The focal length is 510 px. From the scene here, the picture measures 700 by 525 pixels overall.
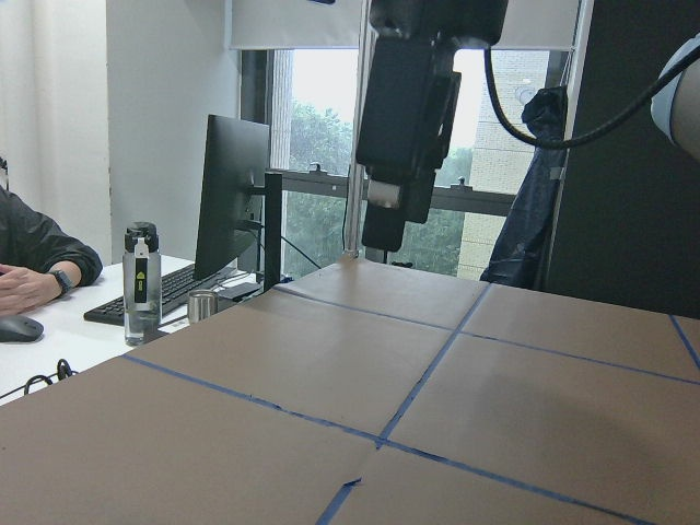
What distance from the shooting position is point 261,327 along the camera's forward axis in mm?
875

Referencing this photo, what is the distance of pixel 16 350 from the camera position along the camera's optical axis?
940mm

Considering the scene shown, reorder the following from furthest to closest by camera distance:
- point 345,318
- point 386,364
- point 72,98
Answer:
point 72,98
point 345,318
point 386,364

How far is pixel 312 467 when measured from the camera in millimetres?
512

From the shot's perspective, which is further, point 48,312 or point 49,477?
point 48,312

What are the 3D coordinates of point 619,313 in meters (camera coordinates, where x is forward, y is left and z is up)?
(1.124, -0.595, -0.106)

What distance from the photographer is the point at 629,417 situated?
665mm

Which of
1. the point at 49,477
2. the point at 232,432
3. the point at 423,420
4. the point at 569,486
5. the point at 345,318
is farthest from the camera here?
the point at 345,318

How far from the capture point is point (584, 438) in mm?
608

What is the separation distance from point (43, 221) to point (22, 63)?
4.093 ft

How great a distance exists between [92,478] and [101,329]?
0.665 meters

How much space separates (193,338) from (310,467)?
0.369 metres

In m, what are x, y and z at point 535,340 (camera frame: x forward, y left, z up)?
(0.921, -0.334, -0.136)

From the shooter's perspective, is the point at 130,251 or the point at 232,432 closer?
the point at 232,432

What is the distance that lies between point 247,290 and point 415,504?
92.4 cm

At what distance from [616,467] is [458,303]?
570 millimetres

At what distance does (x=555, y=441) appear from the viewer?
0.595 meters

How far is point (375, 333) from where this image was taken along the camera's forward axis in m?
0.894

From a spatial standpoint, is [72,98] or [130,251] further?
[72,98]

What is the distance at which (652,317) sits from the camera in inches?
43.93

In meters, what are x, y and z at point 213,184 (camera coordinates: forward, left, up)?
(0.989, 0.266, 0.158)

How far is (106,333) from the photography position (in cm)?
105.7

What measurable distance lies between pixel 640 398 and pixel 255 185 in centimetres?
94.9
